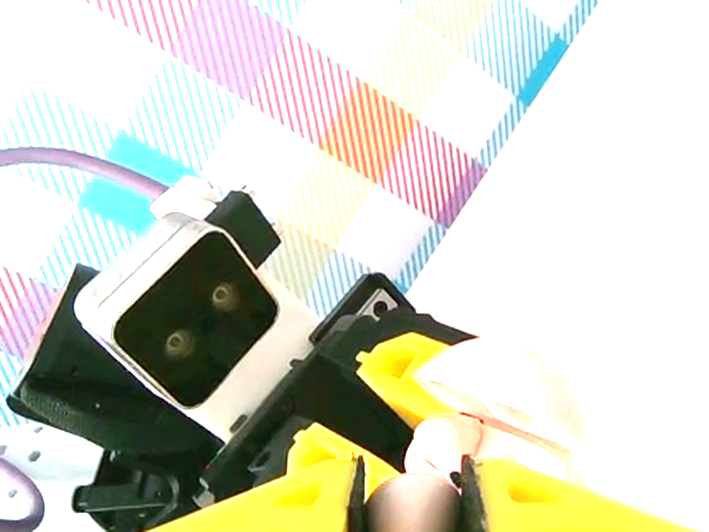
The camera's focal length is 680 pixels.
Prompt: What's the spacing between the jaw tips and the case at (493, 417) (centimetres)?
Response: 7.0

